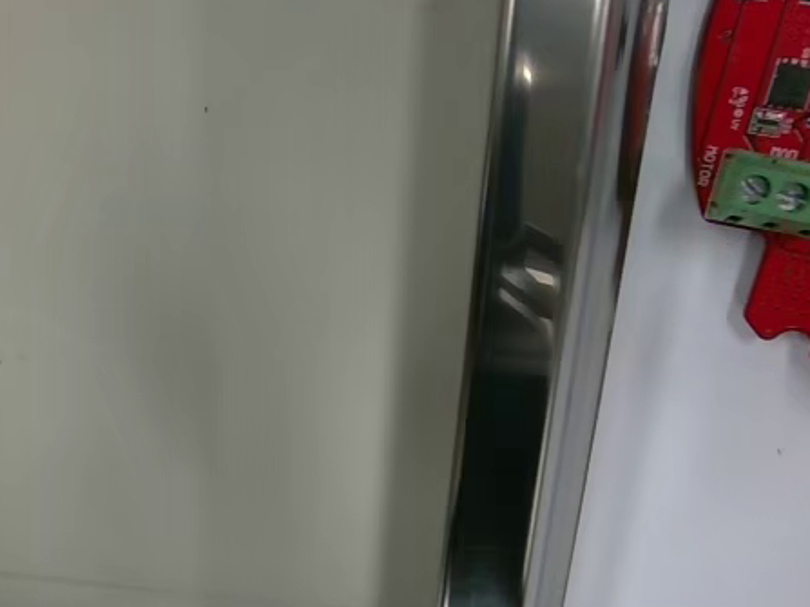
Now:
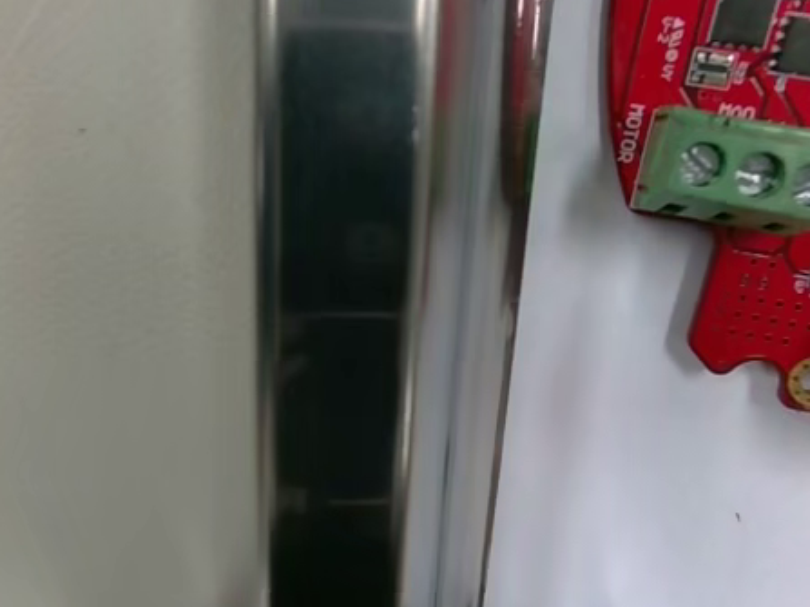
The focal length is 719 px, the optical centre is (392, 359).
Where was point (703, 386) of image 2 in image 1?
[755, 349]
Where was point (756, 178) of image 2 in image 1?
[791, 199]
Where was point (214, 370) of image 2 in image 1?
[399, 323]
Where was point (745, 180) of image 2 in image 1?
[784, 200]
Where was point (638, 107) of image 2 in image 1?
[713, 148]
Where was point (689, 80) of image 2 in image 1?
[750, 130]
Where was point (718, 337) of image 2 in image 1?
[766, 312]
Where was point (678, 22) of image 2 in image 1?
[744, 91]
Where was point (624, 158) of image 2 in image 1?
[701, 183]
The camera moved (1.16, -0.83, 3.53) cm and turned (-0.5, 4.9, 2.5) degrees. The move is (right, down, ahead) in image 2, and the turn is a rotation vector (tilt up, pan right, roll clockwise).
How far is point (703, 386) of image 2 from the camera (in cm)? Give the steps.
Same point in image 1: (755, 349)
Lens distortion: small
With the camera's turn undone = (755, 349) rotated by (0.5, -4.9, -2.5) degrees = (680, 329)
Disparity in y = 329 − 386 = -57 px
Pixels from centre = 329 − 359 = -30 px
Depth = (focal length × move down − pixels from centre × move ahead) / disparity = (719 × (-0.83) − (-30) × 3.53) / (-57) = (-596.77 − (-105.9)) / (-57) = -490.87 / (-57) = 8.6 cm
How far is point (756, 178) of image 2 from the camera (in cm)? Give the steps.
Same point in image 1: (791, 199)
Lens distortion: small
With the camera's turn undone = (791, 199) rotated by (0.5, -4.9, -2.5) degrees = (708, 184)
Disparity in x = 708 − 756 = -48 px
Pixels from centre = 708 − 392 = 316 px
Depth = (focal length × move right − pixels from centre × move ahead) / disparity = (719 × 1.16 − 316 × 3.53) / (-48) = (834.04 − 1115.48) / (-48) = -281.44 / (-48) = 5.9 cm
